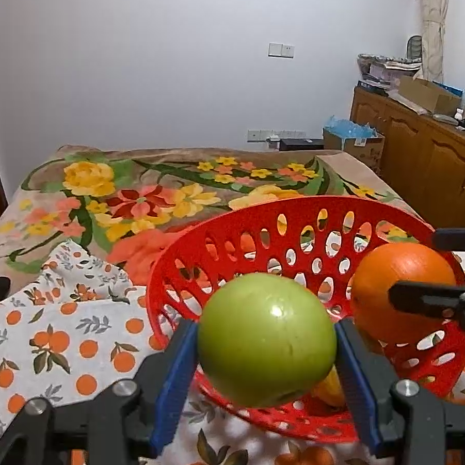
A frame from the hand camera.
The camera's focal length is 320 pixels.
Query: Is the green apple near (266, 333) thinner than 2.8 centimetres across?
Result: No
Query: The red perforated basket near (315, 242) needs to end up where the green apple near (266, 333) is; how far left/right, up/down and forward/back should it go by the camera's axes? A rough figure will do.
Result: Left by 5 centimetres, down by 3 centimetres, back by 23 centimetres
